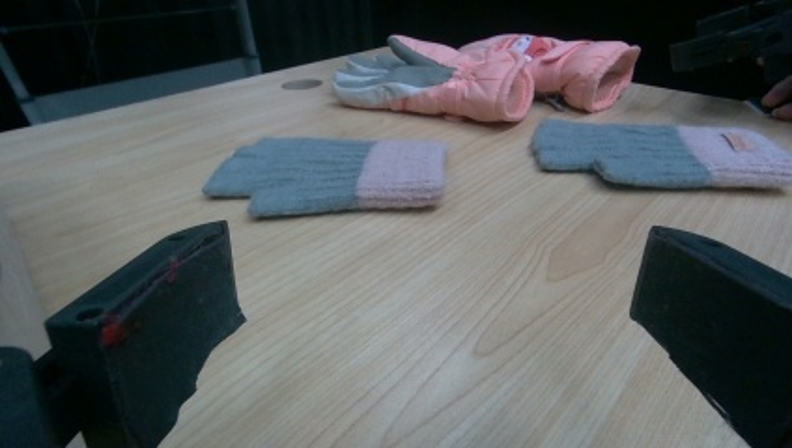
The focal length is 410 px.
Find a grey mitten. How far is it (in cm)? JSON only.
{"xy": [303, 176], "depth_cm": 26.7}
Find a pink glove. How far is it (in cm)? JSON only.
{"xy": [581, 70], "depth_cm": 35.7}
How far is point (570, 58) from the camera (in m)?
0.370
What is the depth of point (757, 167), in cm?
24.7
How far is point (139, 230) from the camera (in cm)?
23.7
